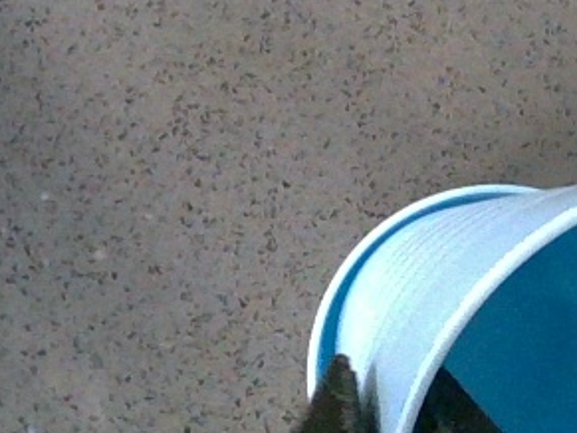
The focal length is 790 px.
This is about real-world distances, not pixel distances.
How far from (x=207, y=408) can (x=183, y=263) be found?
0.144 feet

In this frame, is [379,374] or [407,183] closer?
[379,374]

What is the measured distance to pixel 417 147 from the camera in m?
0.246

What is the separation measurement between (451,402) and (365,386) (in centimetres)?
1.8

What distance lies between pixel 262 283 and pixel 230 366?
27 millimetres

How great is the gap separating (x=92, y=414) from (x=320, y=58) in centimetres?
13.0

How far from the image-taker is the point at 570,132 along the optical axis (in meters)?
0.244

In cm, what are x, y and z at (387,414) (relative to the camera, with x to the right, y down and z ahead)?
(1.1, 2.2, 8.7)

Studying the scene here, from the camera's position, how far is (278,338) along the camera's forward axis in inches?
9.42

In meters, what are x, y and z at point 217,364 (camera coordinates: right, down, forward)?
(-0.021, 0.044, 0.239)

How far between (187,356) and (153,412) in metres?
0.019

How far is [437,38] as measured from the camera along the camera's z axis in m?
0.251

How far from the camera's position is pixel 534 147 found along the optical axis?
0.802ft

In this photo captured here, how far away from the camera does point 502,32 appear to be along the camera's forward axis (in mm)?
251

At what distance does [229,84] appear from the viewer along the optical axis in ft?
0.827

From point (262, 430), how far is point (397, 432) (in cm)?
16.0

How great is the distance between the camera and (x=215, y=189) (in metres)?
0.247

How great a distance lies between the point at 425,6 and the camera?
0.831ft

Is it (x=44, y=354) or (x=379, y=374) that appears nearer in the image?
(x=379, y=374)

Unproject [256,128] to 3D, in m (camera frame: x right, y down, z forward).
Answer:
(-0.010, -0.028, 0.250)
